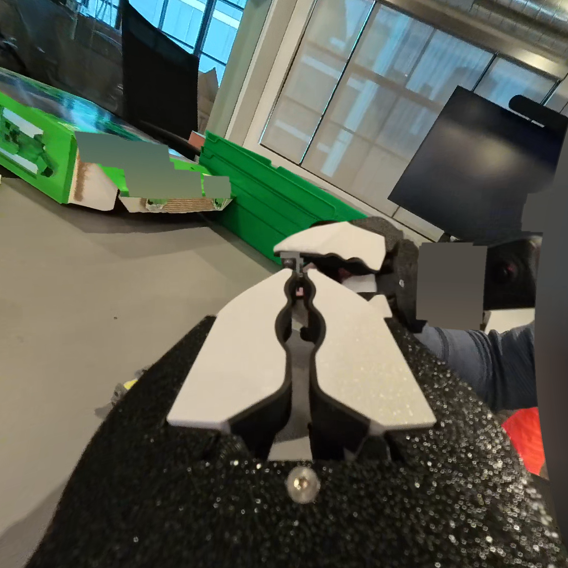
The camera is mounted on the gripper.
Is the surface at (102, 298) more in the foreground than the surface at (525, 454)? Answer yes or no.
yes

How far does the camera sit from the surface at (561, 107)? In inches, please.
Estimated at 112.3 in.

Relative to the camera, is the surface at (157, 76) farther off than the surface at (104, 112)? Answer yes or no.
yes

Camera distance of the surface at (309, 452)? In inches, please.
It's roughly 7.4 in from the lens.

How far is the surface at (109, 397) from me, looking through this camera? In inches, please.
It's roughly 6.5 in from the lens.

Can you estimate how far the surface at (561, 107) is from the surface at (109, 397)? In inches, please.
About 178.8 in.

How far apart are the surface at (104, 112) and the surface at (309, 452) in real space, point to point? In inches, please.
Around 23.6 in, point to point.

